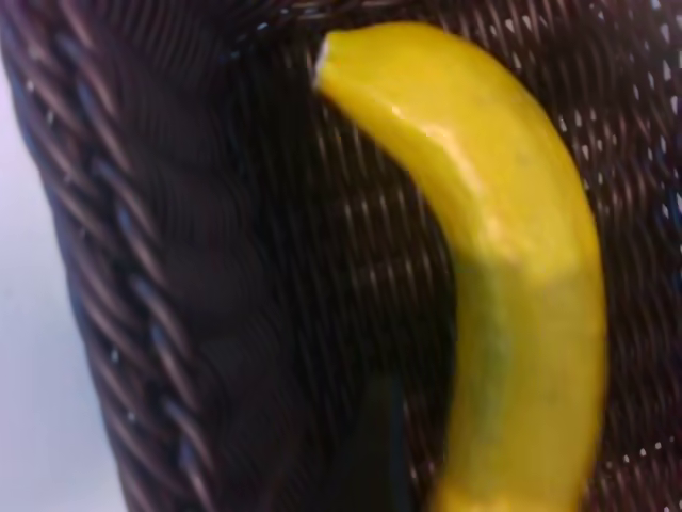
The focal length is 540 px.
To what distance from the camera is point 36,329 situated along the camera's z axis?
184 mm

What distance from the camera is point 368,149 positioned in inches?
6.44

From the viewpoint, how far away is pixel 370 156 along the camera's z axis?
16.4 cm
